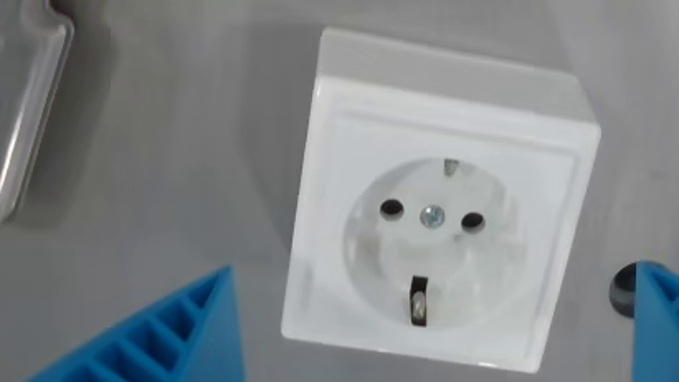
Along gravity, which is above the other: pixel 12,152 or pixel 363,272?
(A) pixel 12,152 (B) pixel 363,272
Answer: (B)
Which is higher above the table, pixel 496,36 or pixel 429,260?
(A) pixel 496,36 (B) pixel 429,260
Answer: (B)
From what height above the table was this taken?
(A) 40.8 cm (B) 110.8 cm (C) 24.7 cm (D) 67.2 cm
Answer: (C)
